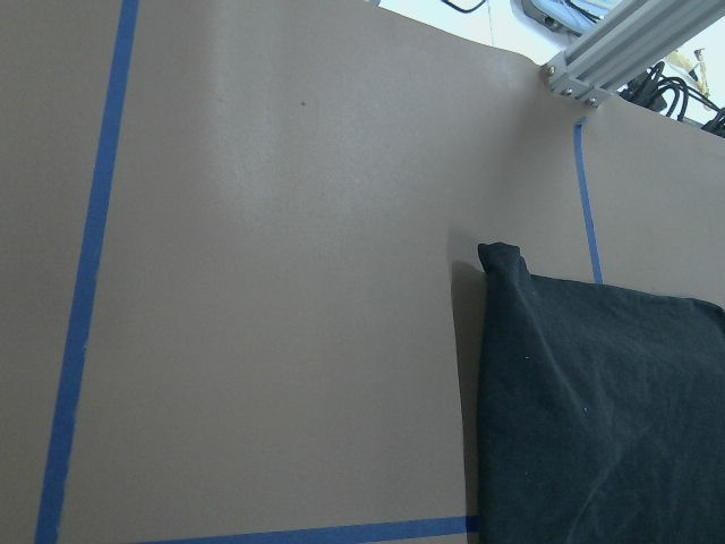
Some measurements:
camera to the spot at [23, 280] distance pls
27.1 centimeters
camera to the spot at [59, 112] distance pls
30.3 centimeters
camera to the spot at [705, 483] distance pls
43.5 centimeters
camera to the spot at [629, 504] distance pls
39.2 centimeters
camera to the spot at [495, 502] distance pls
34.1 centimeters
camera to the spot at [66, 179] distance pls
29.5 centimeters
